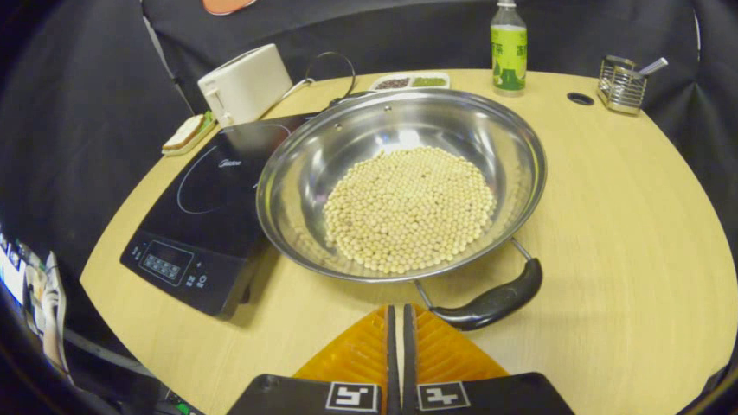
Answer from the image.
The spot at pixel (x=517, y=123) has a depth from the camera of 245 millimetres.
The depth of the spot at pixel (x=459, y=25) exceeds that of the spot at pixel (x=254, y=178) by 227 millimetres.
From the camera's viewpoint, the farther of the spot at pixel (x=534, y=341) and the spot at pixel (x=484, y=22) is the spot at pixel (x=484, y=22).
Between the spot at pixel (x=446, y=277) and the spot at pixel (x=449, y=356), the one that comes first in depth is the spot at pixel (x=449, y=356).
A straight line from the spot at pixel (x=517, y=123) to the spot at pixel (x=484, y=22) would be 552 millimetres long.
